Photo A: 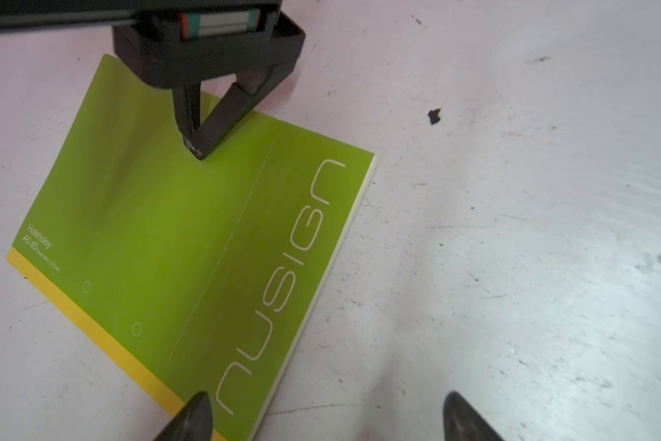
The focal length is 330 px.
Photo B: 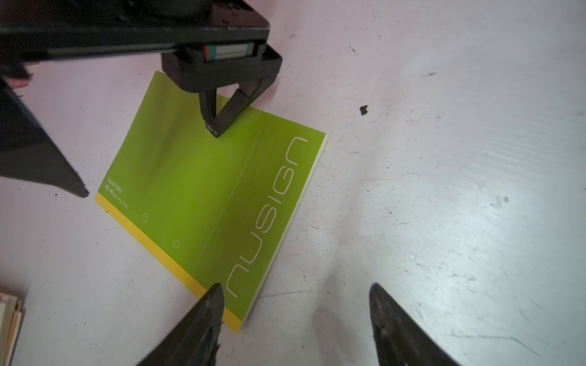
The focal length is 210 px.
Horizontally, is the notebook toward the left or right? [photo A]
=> left
